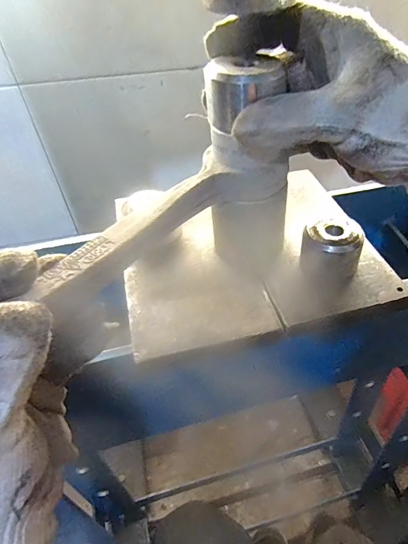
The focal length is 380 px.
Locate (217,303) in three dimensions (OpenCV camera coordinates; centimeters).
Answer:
(1.0, 2.4, 27.2)

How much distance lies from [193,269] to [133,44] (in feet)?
1.420

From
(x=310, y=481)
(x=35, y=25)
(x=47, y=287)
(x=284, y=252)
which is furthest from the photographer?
(x=310, y=481)

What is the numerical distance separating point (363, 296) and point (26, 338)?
0.690ft

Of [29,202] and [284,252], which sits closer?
[284,252]

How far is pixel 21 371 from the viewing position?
0.176 m

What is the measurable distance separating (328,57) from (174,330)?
0.186 meters

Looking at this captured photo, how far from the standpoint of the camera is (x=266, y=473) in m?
0.848

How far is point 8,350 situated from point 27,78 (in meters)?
0.555

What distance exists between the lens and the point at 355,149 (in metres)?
0.219

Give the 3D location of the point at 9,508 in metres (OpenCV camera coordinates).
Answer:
(-0.090, 0.110, 0.172)

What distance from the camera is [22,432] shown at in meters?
0.177

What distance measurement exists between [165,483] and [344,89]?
88.2 centimetres

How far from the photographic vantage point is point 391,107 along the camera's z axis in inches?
8.09

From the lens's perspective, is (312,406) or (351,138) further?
(312,406)

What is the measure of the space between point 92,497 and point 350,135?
74.6 cm

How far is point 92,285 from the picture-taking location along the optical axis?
21.9 cm

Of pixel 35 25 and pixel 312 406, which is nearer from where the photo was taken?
pixel 35 25

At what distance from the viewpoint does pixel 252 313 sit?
262 mm

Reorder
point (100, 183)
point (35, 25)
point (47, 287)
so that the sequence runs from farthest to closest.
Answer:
point (100, 183), point (35, 25), point (47, 287)

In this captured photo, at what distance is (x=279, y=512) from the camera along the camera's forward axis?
0.803 metres

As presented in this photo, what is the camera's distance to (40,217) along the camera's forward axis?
0.726 metres

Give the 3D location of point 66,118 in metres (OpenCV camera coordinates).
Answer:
(-0.206, -0.229, 0.649)
